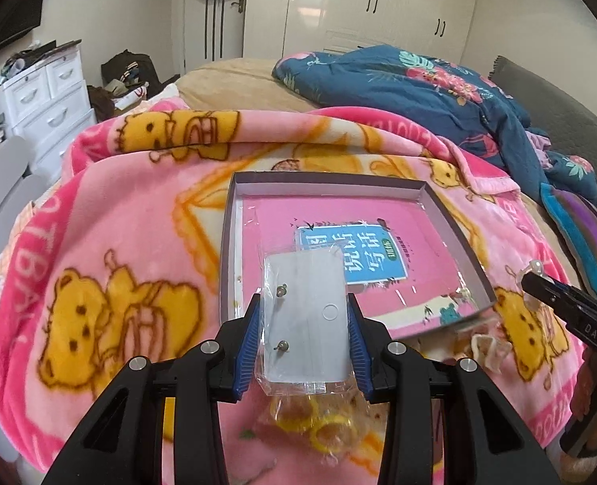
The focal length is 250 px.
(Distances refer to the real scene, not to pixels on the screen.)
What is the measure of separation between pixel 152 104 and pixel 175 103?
0.24m

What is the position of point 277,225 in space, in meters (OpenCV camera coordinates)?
(-0.026, -0.021, 0.301)

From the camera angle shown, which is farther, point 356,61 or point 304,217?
point 356,61

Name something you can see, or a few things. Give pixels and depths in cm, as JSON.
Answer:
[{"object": "white earring card", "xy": [307, 319], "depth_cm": 10.7}, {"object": "bag", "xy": [322, 423], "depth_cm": 15.1}, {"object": "shallow grey box lid", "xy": [229, 243], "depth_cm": 24.9}, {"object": "blue floral quilt", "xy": [422, 83], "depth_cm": 46.2}, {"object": "pink bear-print blanket", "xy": [122, 227], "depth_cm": 25.9}]

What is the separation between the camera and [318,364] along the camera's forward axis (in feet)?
0.31

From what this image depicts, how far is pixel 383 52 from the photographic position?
0.52 m

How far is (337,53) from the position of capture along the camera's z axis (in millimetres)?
1918

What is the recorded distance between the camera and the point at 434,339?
0.22 meters

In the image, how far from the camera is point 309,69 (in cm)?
62.5

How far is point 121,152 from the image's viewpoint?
0.983ft

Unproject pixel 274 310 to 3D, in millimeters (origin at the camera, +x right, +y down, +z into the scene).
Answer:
(-11, 32, 111)

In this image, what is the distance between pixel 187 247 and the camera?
0.26 m

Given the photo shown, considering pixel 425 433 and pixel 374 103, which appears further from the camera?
pixel 374 103

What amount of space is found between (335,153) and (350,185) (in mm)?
114

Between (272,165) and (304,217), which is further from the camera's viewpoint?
(272,165)

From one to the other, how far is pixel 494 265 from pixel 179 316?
0.45 meters

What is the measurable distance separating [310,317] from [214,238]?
198 millimetres

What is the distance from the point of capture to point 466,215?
1.222 ft
